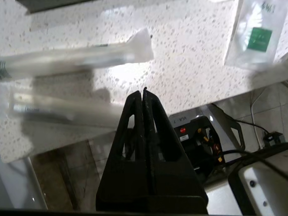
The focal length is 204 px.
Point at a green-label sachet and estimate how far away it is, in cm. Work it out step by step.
Position in the image: (258, 33)
Edges: (236, 26), (279, 38)
Span in pixels = sqrt((279 - 236)**2 + (38 - 26)**2) = 45 px
True span ~ 6.3 cm
Depth = focal length * true span / span in pixels = 204 * 6.3 / 45 = 28.6 cm
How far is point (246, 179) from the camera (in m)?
0.34
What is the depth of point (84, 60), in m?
0.25
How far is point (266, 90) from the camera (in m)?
1.29
